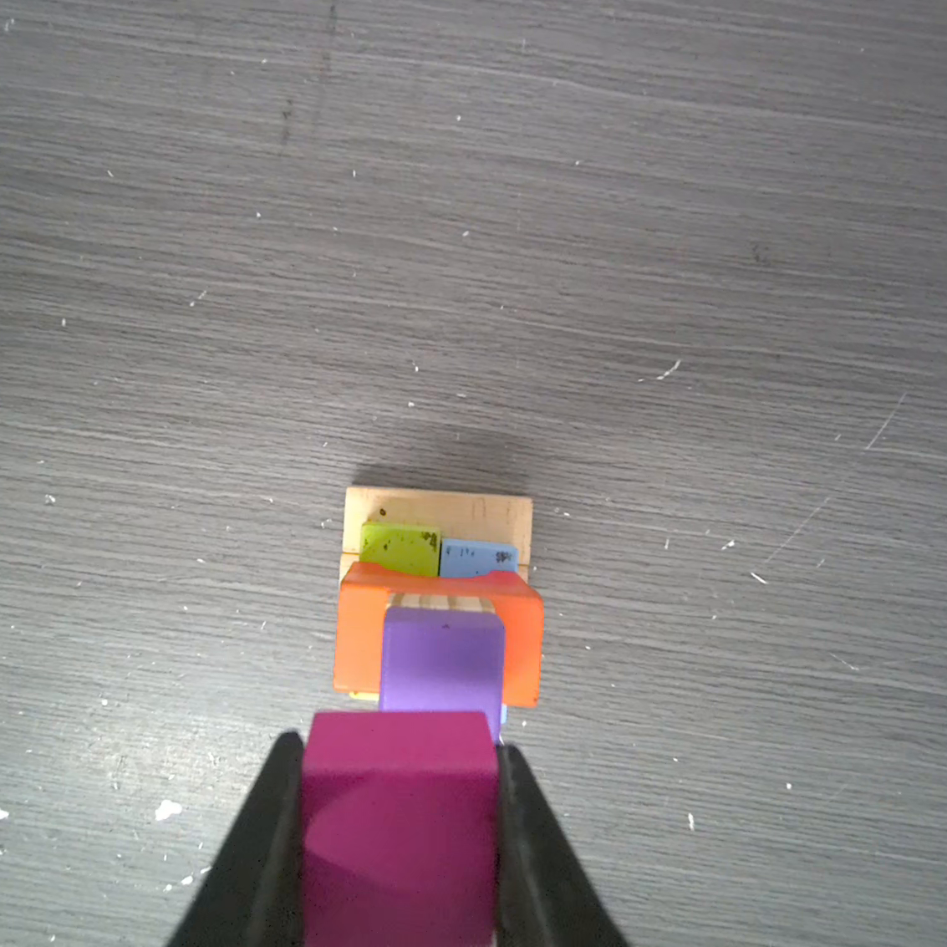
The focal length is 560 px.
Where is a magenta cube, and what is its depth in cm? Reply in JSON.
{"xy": [399, 831], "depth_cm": 8.0}
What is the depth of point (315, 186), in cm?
24.0
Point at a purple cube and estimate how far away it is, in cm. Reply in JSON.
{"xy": [443, 665], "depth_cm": 13.6}
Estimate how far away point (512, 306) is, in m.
0.237
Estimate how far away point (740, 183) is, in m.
0.235
